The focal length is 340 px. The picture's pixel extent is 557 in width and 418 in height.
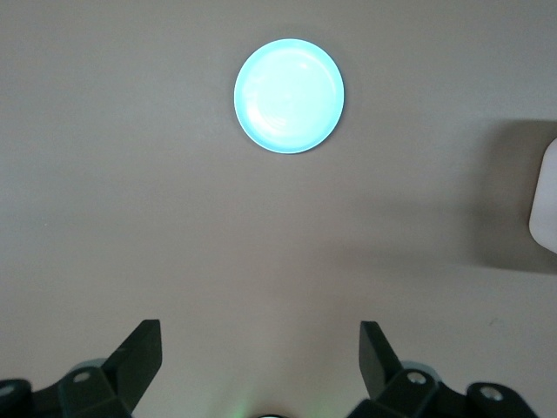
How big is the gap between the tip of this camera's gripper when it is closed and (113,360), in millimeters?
69

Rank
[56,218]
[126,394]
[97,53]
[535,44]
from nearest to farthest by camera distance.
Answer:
[126,394], [535,44], [97,53], [56,218]

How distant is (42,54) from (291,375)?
774 millimetres

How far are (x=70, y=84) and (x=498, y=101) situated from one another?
754 millimetres

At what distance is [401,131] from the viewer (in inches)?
22.60

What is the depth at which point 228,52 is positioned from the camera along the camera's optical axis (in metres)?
0.581

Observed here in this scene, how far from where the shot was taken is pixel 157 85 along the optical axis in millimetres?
603

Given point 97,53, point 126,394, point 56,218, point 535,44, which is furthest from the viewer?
point 56,218

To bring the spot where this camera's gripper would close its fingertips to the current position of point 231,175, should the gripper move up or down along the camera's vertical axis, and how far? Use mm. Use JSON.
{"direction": "up", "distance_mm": 130}

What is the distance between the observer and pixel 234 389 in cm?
69.7

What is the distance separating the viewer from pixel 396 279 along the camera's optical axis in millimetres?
621

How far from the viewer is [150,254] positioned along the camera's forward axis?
66.3cm

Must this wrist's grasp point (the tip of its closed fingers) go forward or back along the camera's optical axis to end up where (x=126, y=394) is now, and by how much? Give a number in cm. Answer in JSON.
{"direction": "back", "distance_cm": 4.1}

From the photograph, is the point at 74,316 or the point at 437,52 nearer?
the point at 437,52

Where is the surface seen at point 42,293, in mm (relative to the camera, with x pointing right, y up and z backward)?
(-503, -169, -704)

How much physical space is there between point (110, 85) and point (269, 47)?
30.0cm

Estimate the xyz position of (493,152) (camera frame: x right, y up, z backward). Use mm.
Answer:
(359, 101, -565)

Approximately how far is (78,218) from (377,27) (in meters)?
0.653

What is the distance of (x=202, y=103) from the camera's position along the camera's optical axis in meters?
0.601

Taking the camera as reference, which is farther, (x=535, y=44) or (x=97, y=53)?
(x=97, y=53)

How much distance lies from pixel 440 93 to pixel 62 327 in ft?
2.858

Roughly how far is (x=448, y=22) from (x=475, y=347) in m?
0.574

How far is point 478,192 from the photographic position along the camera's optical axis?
1.898 ft

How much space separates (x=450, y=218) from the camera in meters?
0.591

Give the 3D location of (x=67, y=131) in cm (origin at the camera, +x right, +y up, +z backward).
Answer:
(-40.7, 15.4, -63.6)

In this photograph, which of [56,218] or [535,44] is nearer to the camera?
[535,44]

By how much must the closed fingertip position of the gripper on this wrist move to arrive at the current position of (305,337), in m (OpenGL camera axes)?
(0.058, -0.182, -0.495)
